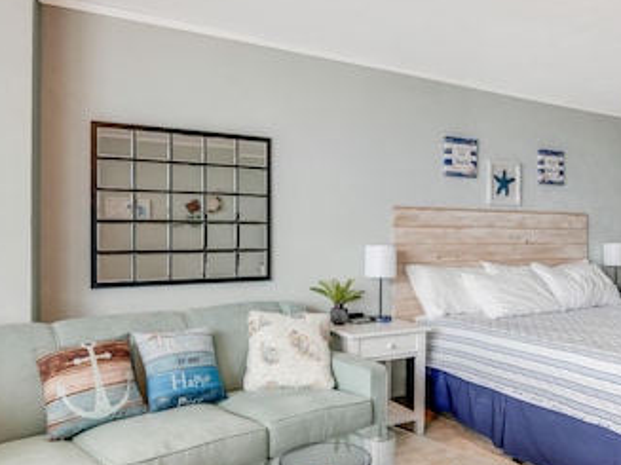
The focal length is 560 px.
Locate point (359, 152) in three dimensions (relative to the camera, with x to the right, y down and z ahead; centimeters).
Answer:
(35, -54, 378)

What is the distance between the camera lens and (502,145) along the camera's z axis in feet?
14.4

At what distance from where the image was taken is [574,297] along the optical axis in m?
4.00

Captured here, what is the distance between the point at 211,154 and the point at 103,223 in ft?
2.28

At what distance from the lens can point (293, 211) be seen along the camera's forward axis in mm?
3540

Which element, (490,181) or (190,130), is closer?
(190,130)

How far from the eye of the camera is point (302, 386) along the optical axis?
2.73 m

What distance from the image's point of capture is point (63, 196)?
3.00 meters

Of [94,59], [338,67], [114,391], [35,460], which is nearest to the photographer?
[35,460]

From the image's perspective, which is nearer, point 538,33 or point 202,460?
point 202,460

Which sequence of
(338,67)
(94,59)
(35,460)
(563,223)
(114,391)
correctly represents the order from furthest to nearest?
(563,223)
(338,67)
(94,59)
(114,391)
(35,460)

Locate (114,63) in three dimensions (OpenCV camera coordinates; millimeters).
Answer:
(-1016, -891, 3121)

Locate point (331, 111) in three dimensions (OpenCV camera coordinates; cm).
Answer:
(15, -79, 369)

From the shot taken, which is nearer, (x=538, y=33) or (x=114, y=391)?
(x=114, y=391)

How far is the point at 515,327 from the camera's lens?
3.28 metres

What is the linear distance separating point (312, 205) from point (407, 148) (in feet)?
2.89

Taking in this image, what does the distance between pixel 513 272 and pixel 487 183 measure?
76cm

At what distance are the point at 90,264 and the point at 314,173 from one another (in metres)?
1.42

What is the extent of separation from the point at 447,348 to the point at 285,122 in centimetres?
175

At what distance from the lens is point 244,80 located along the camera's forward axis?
3.43 metres

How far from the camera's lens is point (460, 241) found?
13.6ft

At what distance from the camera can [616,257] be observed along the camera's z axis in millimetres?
4737

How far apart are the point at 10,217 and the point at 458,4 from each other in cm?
239
